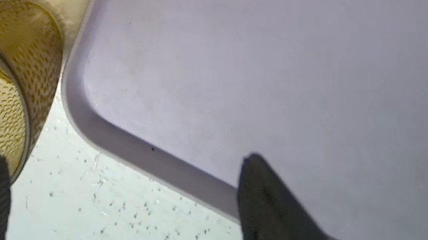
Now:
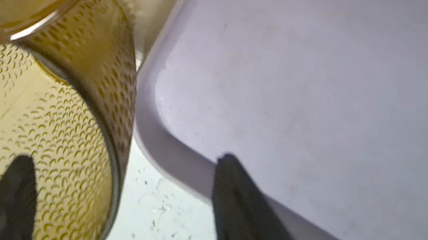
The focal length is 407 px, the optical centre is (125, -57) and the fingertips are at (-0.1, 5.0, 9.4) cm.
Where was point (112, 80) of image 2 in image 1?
[26, 55]
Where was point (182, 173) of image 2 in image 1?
[110, 146]
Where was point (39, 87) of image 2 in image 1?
out of view
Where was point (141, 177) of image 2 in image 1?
[81, 157]
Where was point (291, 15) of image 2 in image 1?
[174, 11]
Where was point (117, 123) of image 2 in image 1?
[32, 88]
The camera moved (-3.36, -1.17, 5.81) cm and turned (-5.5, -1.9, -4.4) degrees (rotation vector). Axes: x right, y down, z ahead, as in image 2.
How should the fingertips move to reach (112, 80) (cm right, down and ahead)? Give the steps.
Match in image 1: (26, 55)
Lens distortion: small
With the camera's turn undone = (26, 55) rotated by (5.5, 1.9, 4.4) degrees = (35, 6)
Shift in x = 35 - 112 = -77 px
Pixels from centre = 35 - 125 = -90 px
Depth = (focal length * move right - pixels from centre * move ahead) / shift = (407 * (-3.36) - (-90) * 5.81) / (-77) = (-1367.52 - (-522.9)) / (-77) = -844.62 / (-77) = 11.0 cm
Right of the camera ~ -0.4 cm
Down from the camera ~ 3.5 cm
Offset = (right, down, depth) - fingertips = (-0.4, 3.5, 11.0) - (-0.1, 5.0, 9.4) = (-0.3, -1.5, 1.6) cm
If I closed now, would that point be between the fingertips? no
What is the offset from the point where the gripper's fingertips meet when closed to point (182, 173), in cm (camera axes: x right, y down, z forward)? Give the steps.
Match in image 1: (110, 146)
Lens distortion: small
With the camera's turn undone = (110, 146) rotated by (5.5, 1.9, 4.4) degrees = (110, 98)
Shift in y = 98 - 173 = -75 px
Pixels from centre = 98 - (-57) = 155 px
Depth = (focal length * move down - pixels from centre * move ahead) / shift = (407 * (-1.17) - 155 * 5.81) / (-75) = (-476.19 - 900.55) / (-75) = -1376.74 / (-75) = 18.4 cm
Right of the camera ~ 2.6 cm
Down from the camera ~ 9.8 cm
Offset = (right, down, depth) - fingertips = (2.6, 9.8, 18.4) - (-0.1, 5.0, 9.4) = (2.7, 4.8, 9.0) cm
If I closed now, would that point be between the fingertips? no
